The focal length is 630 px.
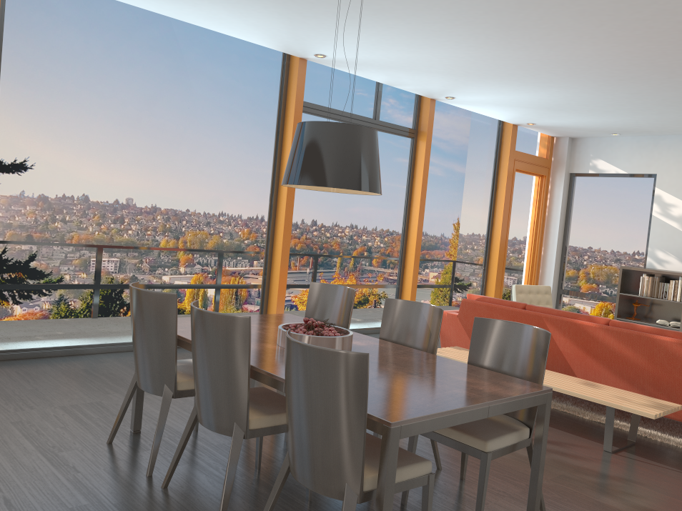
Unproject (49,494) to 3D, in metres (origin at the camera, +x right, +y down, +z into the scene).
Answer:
(-1.39, 1.14, 3.05)

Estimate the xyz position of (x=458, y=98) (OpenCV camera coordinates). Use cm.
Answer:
(152, -203, 815)

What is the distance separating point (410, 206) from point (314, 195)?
166cm

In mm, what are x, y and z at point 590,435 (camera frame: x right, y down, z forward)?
(1880, 1359, 4792)

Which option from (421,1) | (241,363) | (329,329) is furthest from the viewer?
(421,1)

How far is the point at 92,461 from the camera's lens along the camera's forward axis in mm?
3480

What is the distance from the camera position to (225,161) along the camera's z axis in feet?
21.6

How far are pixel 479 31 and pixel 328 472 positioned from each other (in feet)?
13.8

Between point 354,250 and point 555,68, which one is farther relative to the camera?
point 354,250

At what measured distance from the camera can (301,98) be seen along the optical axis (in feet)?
22.7

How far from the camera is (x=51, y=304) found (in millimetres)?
5570

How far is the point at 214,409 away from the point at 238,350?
330 millimetres

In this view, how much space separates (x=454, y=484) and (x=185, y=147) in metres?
4.17

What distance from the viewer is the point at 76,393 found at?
4.64 metres

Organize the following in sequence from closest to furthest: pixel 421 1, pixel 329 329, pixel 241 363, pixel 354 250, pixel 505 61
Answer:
pixel 241 363
pixel 329 329
pixel 421 1
pixel 505 61
pixel 354 250

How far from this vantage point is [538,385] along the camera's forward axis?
317 cm

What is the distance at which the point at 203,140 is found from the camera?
6389 mm

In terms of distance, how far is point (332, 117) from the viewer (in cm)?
746

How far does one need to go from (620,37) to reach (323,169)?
10.9ft

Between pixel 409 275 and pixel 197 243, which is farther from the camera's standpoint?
pixel 409 275

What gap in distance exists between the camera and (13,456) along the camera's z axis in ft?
11.3

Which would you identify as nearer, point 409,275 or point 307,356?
point 307,356

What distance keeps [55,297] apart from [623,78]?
5.88 m
